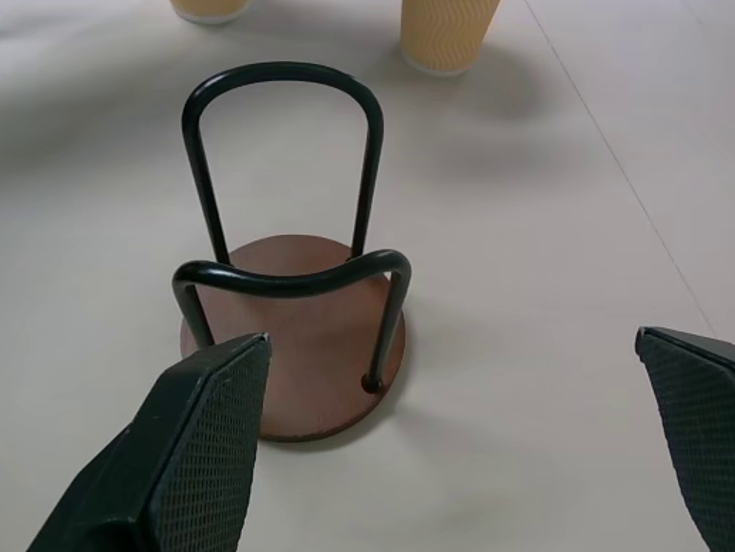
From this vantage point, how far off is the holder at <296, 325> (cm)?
From where the picture was taken, the holder at <296, 325> is about 26.6 cm away.
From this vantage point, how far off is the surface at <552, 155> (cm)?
From where the picture was taken, the surface at <552, 155> is about 35.9 cm away.
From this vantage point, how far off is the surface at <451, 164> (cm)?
From where the picture was taken, the surface at <451, 164> is about 34.3 cm away.
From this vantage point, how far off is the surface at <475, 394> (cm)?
From where the picture was taken, the surface at <475, 394> is about 26.6 cm away.
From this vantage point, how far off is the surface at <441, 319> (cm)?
From where the picture was taken, the surface at <441, 319> is about 28.4 cm away.
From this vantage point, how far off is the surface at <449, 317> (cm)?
From where the picture was taken, the surface at <449, 317> is about 28.5 cm away.
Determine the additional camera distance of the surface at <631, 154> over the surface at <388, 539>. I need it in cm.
The depth of the surface at <631, 154> minus the depth of the surface at <388, 539> comes out to 14.0 cm.
